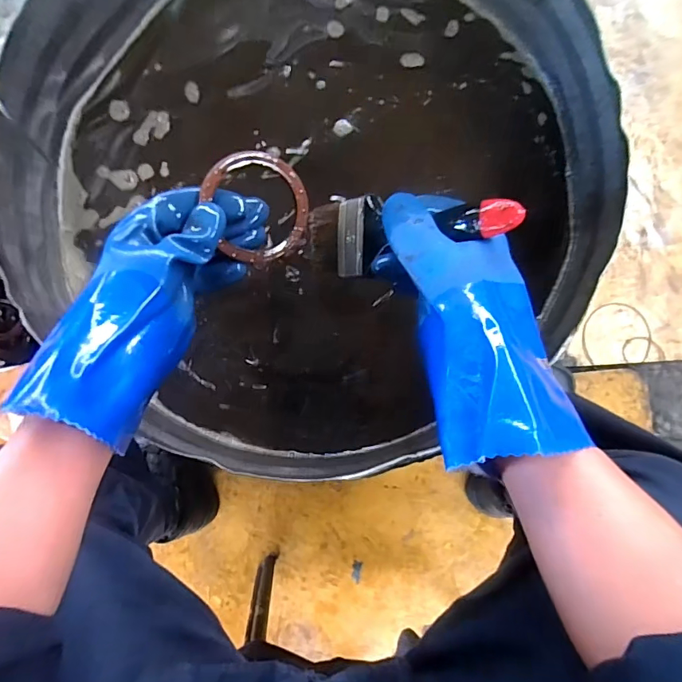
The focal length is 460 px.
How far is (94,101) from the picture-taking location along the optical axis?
0.520 m

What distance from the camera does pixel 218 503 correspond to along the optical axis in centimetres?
77.2

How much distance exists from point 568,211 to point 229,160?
357 millimetres

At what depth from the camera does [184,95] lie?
51.5cm

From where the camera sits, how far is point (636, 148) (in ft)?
2.693

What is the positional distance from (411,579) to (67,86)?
2.701 feet

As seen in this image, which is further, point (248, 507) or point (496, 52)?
point (248, 507)

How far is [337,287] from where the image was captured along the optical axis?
1.579 ft

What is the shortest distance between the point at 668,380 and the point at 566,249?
0.443 m

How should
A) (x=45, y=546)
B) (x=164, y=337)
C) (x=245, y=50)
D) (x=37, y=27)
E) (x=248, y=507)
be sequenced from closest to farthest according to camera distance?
(x=45, y=546) < (x=164, y=337) < (x=37, y=27) < (x=245, y=50) < (x=248, y=507)

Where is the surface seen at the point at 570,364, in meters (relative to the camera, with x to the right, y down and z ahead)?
(0.385, 0.040, 0.774)

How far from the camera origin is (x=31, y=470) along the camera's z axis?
11.43 inches

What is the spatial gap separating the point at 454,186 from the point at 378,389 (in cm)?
23.6

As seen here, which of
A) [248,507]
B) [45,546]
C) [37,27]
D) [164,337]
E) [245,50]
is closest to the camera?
[45,546]

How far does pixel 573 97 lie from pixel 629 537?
0.429 meters

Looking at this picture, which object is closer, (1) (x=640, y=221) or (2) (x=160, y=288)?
(2) (x=160, y=288)

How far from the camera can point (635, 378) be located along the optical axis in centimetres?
75.8

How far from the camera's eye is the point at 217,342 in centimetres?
48.7

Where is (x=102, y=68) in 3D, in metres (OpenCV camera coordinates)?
(-0.267, -0.306, 0.516)

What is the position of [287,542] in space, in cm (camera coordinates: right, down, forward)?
(-8.9, 33.4, 76.3)

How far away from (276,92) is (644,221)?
0.670m

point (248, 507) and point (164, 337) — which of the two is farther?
point (248, 507)

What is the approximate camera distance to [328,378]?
489 millimetres
